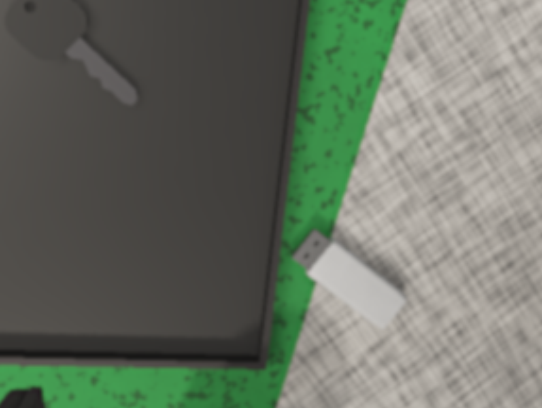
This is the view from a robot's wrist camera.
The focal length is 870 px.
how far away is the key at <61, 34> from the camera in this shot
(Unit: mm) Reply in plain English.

305 millimetres or so.

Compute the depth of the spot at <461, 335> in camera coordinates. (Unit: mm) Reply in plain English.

That's 368 millimetres.

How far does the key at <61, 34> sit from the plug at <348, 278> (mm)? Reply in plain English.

Close to 142 millimetres.

